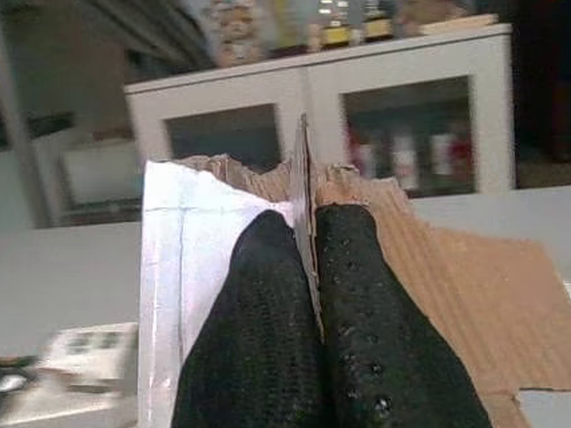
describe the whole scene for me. a pair of black, textured gripper fingers reaches up from the bottom of the view, with torn brown cardboard between and behind them and a white sheet-like piece on the left. behind that is a pale surface with a blurry whitish object on the left. further back there's a white cabinet with glass-looking panels and bottles and other items on top.
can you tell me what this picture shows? two black gripper fingers are closed on a piece of torn cardboard, with a blurry white cabinet in the background.
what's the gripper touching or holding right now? it's pinching a torn piece of brown cardboard between its two black fingers.
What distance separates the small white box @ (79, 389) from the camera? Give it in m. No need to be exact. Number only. 0.35
